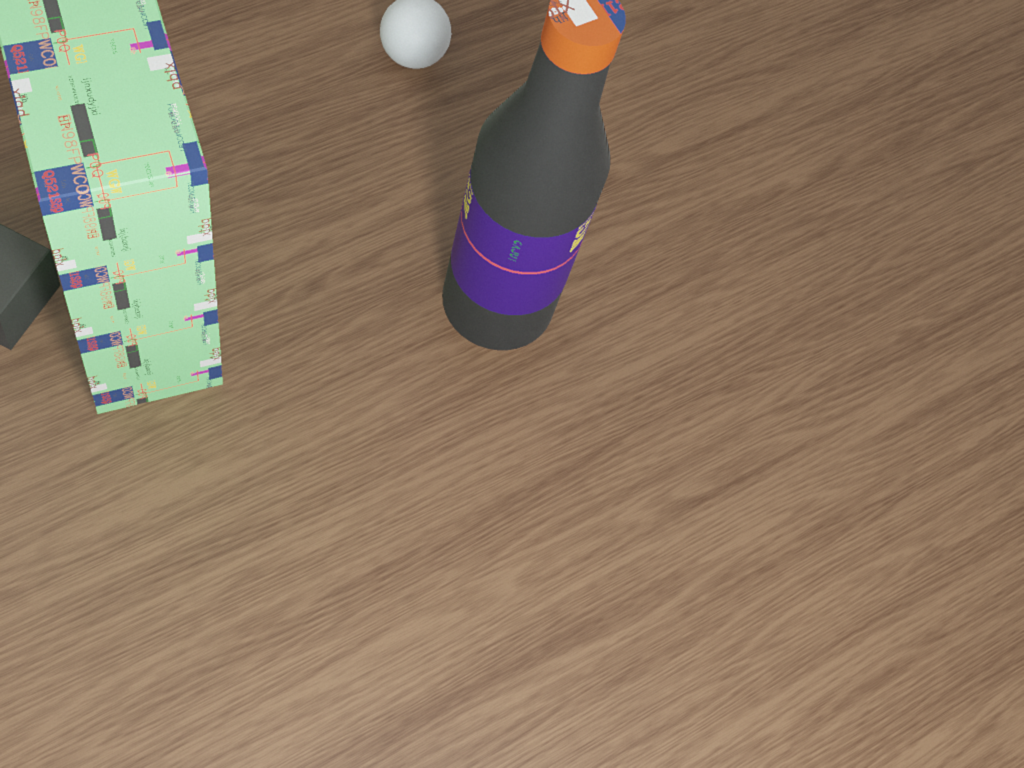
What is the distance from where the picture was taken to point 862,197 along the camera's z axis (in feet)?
2.637

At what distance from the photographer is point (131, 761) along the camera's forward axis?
24.08 inches

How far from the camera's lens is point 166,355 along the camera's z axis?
64.4cm

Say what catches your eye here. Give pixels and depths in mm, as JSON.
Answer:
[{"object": "bottle", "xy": [534, 183], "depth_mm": 592}, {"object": "ball", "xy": [415, 32], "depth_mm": 759}]

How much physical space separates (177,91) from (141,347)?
0.467ft

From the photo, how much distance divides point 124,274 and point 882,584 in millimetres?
399

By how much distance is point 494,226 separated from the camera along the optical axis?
625mm

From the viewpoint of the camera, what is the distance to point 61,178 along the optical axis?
50.8 centimetres

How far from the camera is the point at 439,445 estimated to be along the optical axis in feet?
2.289

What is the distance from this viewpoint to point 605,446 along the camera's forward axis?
0.712 meters

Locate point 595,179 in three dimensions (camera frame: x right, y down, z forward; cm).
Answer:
(3.6, -8.9, 60.3)

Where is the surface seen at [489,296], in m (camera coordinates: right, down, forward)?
(-0.011, -0.043, 0.677)

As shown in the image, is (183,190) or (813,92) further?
(813,92)

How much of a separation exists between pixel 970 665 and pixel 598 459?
0.211 m

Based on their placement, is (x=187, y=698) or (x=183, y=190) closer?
(x=183, y=190)

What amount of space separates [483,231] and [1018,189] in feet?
1.209

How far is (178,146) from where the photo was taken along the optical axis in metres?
0.521

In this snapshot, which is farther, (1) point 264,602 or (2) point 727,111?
(2) point 727,111
